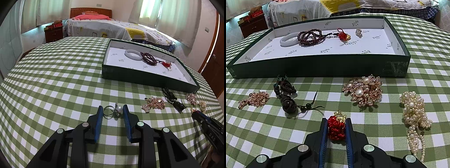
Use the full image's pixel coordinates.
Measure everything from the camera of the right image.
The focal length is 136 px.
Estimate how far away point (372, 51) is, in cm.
23.1
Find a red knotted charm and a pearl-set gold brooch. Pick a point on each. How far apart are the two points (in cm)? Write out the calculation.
Red knotted charm: at (335, 128), depth ≈ 11.8 cm
Pearl-set gold brooch: at (364, 90), depth ≈ 14.9 cm
Difference in the image plane ≈ 4.7 cm
Depth difference = 14.9 − 11.8 = 3.1 cm
Total distance = √(difference in the image plane² + depth difference²) = √(4.7² + 3.1²) = 5.6 cm
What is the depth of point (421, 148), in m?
0.098
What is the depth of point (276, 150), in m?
0.118
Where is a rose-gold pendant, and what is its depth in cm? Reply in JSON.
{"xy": [255, 99], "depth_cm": 17.0}
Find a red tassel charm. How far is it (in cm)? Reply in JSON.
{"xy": [343, 35], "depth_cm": 27.4}
